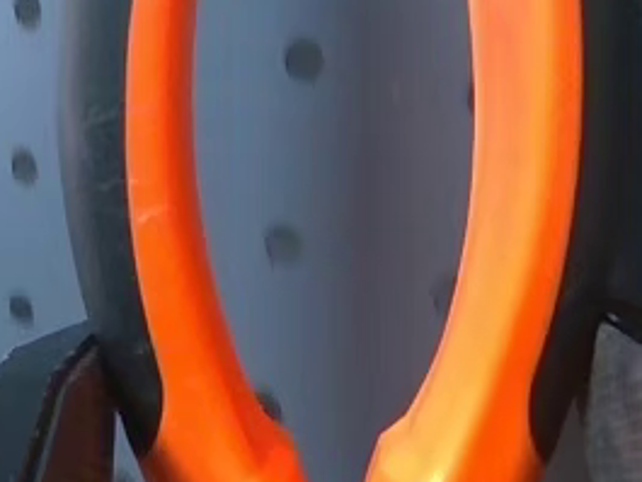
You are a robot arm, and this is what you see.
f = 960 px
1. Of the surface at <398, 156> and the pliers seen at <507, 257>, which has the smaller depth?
pliers seen at <507, 257>
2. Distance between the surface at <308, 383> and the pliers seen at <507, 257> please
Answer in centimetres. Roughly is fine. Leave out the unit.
5
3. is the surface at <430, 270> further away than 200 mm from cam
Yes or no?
no
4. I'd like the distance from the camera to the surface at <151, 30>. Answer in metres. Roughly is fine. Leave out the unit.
0.08
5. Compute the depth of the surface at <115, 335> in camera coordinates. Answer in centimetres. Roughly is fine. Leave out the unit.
9
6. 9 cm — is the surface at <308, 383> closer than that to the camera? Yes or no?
no
